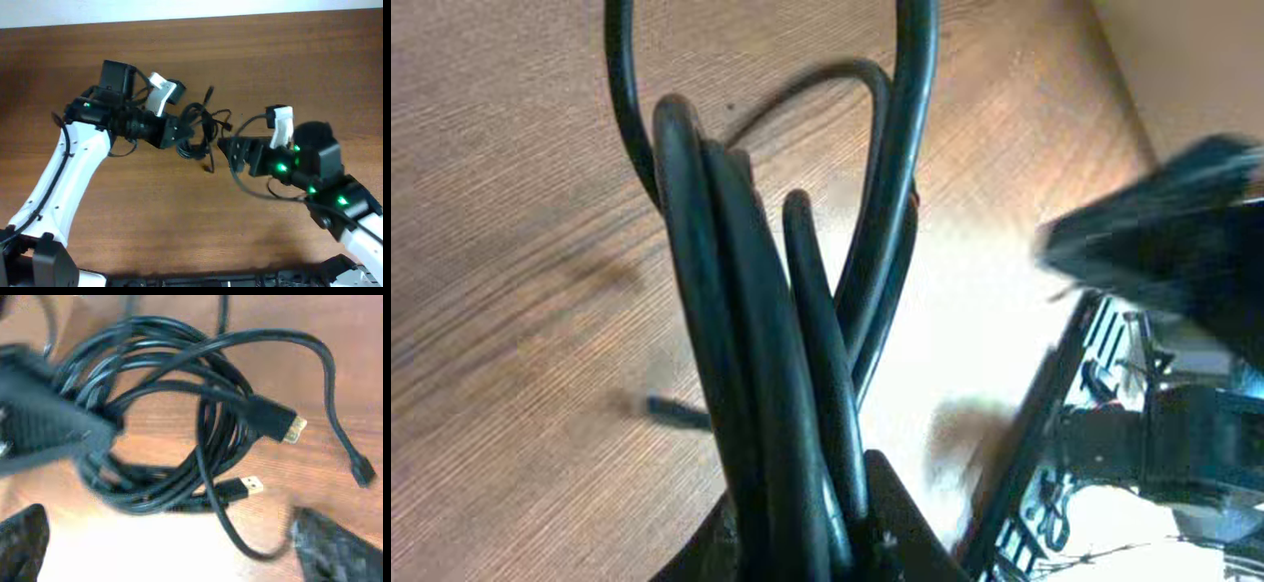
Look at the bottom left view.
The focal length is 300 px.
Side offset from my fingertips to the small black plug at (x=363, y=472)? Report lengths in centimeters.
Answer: Right: 16.0 centimeters
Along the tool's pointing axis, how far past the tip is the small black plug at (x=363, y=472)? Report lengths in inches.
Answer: Approximately 5.4 inches
